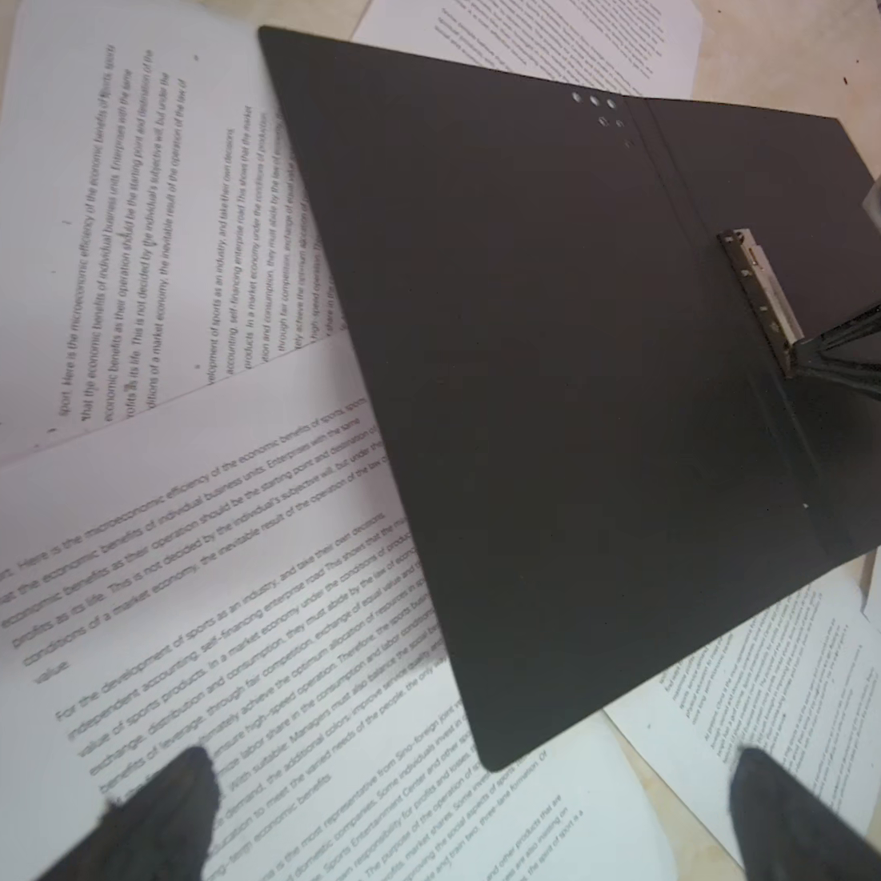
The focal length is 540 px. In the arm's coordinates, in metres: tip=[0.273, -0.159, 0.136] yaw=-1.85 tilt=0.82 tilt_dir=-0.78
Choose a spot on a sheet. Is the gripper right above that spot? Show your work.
Sheet: pixel (165, 586)
Where the gripper would land: (306, 689)
Offset right in the image ≈ -0.051 m
Offset up in the image ≈ 0.035 m
Image right, in the arm's axes = (cos(yaw), sin(yaw)) = (cos(-1.85), sin(-1.85)) = (-0.276, -0.961)
Image up, in the arm's axes = (-sin(yaw), cos(yaw)) = (0.961, -0.276)
Move = offset right × image right + offset up × image up = -0.051 × (-0.276, -0.961) + 0.035 × (0.961, -0.276) = (0.048, 0.039) m
Target = tip + move = (0.273, -0.159) + (0.048, 0.039) = (0.321, -0.120) m
Length of the move = √(0.048² + 0.039²) = 0.062 m
Lined up (within 0.02 m)? 0.062 ≥ 0.02, so no
